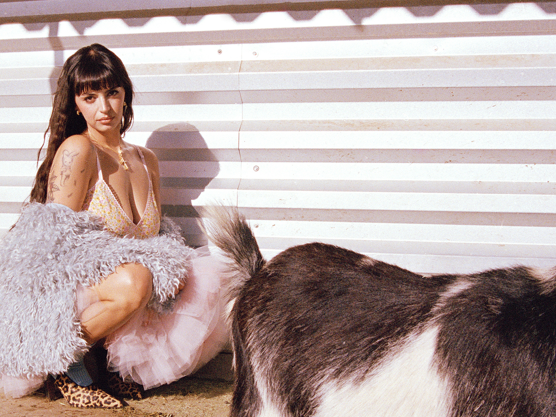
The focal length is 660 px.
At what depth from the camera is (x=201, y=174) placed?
4.39m

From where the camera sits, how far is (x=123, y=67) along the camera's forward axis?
3897mm

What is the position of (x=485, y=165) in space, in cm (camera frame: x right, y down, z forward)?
(125, -26, 399)

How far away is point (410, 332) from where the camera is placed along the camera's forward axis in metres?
2.04

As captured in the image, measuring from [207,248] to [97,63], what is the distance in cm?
129

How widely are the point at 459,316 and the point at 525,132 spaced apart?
89.3 inches

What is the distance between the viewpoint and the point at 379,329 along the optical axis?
6.83 feet

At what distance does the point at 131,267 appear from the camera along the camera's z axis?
361cm

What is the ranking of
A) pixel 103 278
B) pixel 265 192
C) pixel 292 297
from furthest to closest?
pixel 265 192, pixel 103 278, pixel 292 297

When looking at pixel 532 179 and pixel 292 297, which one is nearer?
pixel 292 297

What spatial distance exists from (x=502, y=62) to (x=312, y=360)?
8.39 ft

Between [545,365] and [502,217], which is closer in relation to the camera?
[545,365]

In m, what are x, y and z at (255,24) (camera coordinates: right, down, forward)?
(-0.14, -1.17, 4.27)

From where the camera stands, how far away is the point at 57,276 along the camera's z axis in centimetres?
356

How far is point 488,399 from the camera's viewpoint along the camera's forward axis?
1.88m

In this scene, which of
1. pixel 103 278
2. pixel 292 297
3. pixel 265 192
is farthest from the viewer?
pixel 265 192

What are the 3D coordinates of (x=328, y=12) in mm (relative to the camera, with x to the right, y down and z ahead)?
(312, -1208, 4151)

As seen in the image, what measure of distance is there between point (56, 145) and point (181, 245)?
0.95 meters

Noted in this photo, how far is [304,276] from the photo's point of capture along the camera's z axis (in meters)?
2.31

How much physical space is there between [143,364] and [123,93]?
160cm

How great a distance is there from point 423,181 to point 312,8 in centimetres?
128

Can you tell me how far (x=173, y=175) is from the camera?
444 cm
